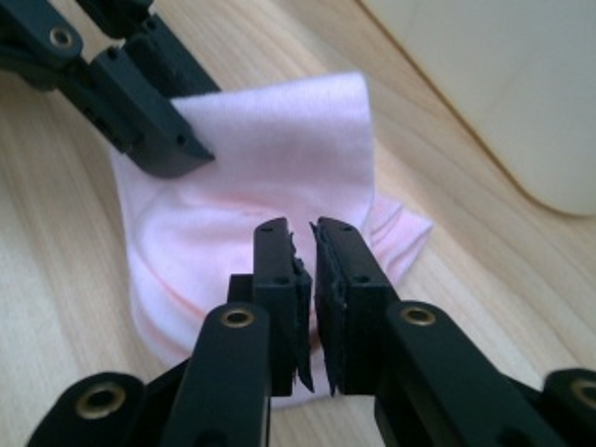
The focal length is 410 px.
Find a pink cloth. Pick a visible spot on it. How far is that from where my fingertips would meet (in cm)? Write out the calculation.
Where the fingertips would meet: at (299, 247), depth ~ 11.2 cm
Pink cloth: at (285, 135), depth ~ 10.3 cm
Forward = object depth - fingertip depth = 10.3 - 11.2 = -0.9 cm
Right of the fingertips ~ -0.4 cm
Down from the fingertips ~ -2.9 cm
Straight-line distance = sqrt(forward**2 + right**2 + down**2) = sqrt((-0.9)**2 + (-0.4)**2 + (-2.9)**2) = 3.1 cm
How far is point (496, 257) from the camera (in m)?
0.15
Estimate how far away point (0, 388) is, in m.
0.12
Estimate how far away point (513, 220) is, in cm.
16.3
